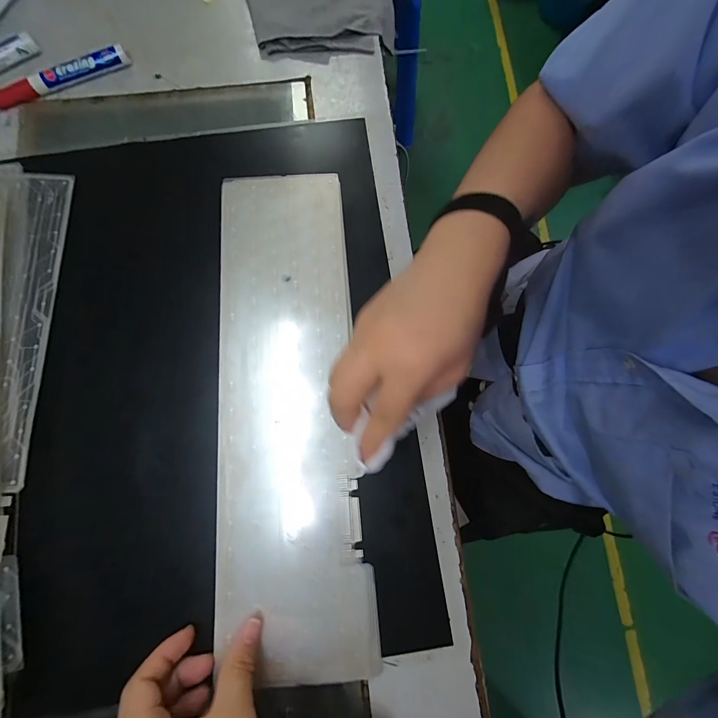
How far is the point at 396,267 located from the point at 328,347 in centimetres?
9.9

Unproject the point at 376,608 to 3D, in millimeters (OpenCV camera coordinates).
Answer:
(13, 190, 248)

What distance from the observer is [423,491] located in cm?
26.2

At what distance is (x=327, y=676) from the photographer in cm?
23.8

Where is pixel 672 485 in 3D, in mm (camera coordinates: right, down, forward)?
(194, 78, 202)

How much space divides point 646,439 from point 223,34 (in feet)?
1.826

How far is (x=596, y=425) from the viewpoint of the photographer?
0.264 m

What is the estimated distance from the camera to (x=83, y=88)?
0.346m

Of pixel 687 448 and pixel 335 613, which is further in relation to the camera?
pixel 335 613

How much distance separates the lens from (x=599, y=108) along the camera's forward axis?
0.752 ft

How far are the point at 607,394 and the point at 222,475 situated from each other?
0.318 metres

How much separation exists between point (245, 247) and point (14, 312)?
19.7cm

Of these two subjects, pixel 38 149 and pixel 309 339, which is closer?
pixel 309 339

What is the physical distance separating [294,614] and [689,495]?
27.4cm

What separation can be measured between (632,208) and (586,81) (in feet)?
0.324

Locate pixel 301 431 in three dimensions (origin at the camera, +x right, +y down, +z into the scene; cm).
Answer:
(-4.8, 6.0, 27.0)

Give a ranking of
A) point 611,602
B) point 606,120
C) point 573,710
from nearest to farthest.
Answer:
point 606,120, point 573,710, point 611,602

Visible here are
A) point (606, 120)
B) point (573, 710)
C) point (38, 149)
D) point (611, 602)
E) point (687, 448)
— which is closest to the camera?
point (687, 448)

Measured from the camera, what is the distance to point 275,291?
297mm

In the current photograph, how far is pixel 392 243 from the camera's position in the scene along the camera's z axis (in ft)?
1.021

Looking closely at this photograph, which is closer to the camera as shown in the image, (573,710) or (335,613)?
(335,613)

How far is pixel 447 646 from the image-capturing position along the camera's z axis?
0.247 meters

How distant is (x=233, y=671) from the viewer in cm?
21.5
